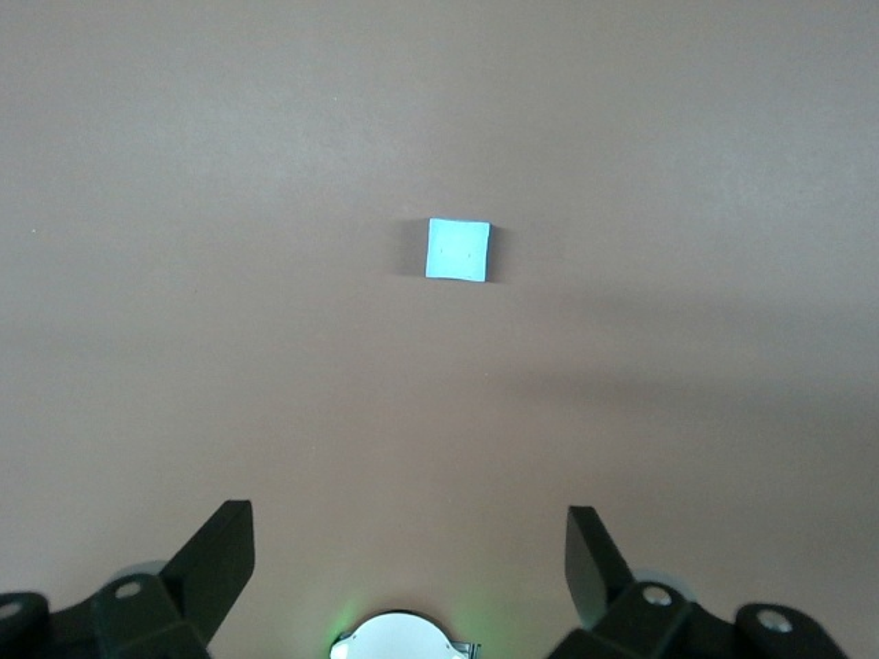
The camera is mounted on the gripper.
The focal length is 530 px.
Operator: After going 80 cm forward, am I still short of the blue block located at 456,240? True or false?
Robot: False
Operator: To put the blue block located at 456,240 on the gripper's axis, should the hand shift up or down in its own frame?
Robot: Up
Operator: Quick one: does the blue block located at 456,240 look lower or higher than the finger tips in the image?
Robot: Higher
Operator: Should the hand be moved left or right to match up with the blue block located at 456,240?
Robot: Right
